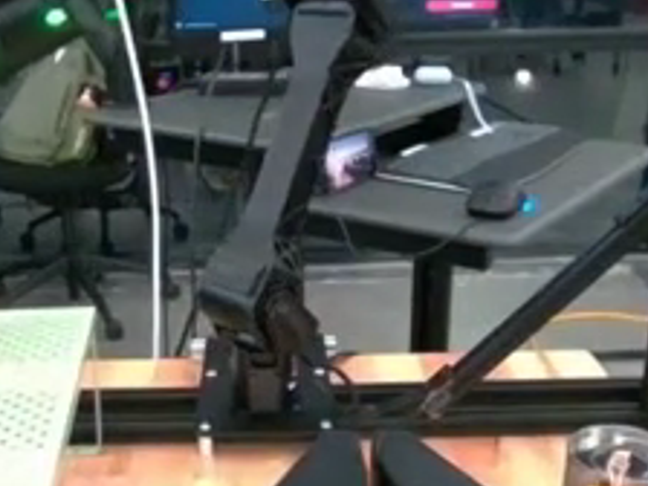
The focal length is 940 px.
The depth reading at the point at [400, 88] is 5.6 ft.
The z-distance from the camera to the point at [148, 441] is 2.7 ft.
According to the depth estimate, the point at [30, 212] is 11.6 ft from the camera.
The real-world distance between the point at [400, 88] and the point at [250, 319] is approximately 3.3 ft.
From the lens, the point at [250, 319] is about 2.6 ft away.
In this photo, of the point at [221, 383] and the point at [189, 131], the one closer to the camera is the point at [221, 383].
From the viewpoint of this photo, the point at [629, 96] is 12.2 ft away.
